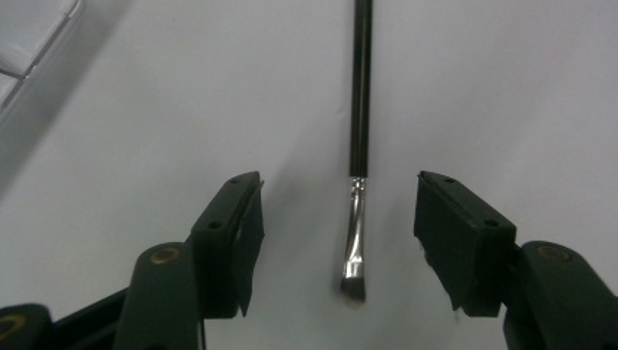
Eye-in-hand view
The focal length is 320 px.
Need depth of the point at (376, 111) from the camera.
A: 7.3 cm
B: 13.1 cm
B
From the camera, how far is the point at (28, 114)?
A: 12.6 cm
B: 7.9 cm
A
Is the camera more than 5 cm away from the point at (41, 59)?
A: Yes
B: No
A
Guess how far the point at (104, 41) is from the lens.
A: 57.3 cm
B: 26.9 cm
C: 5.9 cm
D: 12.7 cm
D
